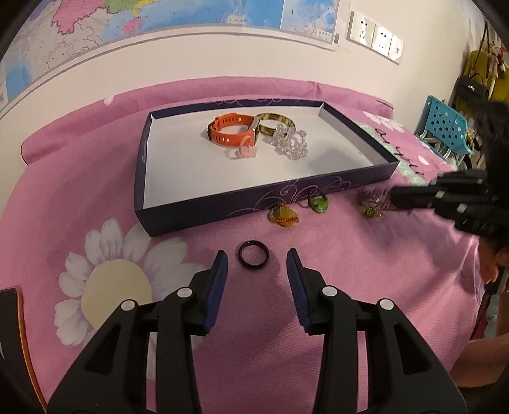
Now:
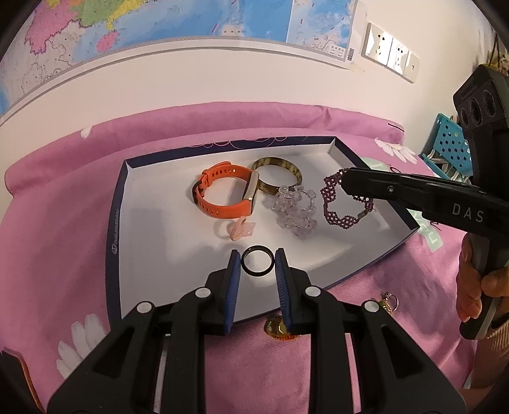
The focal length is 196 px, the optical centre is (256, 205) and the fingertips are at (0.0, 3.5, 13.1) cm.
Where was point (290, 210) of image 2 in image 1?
[285, 142]
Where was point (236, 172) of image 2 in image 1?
[241, 121]
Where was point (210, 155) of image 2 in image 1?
[220, 110]
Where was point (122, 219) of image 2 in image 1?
[149, 148]
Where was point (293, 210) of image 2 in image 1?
[287, 141]
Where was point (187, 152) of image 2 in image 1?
[202, 107]
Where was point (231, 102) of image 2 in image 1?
[235, 76]
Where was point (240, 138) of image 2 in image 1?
[244, 98]
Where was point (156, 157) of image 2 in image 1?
[176, 111]
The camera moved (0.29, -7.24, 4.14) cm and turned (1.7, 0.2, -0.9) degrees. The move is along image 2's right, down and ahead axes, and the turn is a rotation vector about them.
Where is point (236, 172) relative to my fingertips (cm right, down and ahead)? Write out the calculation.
In image 1: (241, 121)
Lens distortion: too large to triangulate
Depth ≈ 21.2 cm
Right of the camera = (x − centre x) × depth ÷ focal length = (236 − 256) × 21.2 ÷ 196 = -2.2 cm
Down from the camera = (y − centre y) × depth ÷ focal length = (172 − 205) × 21.2 ÷ 196 = -3.6 cm
From the fingertips = (right, down, depth) − fingertips = (-2.2, -3.6, 21.2) − (0.0, 3.5, 13.1) = (-2.2, -7.1, 8.1) cm
Would closing now pinch that exact spot? no
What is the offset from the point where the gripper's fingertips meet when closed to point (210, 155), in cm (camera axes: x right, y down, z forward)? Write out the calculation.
In image 1: (220, 110)
Lens distortion: too large to triangulate
Depth ≈ 21.9 cm
Right of the camera ≈ -5.4 cm
Down from the camera ≈ -5.9 cm
From the fingertips = (right, down, depth) − fingertips = (-5.4, -5.9, 21.9) − (0.0, 3.5, 13.1) = (-5.4, -9.4, 8.8) cm
Would closing now pinch that exact spot? no
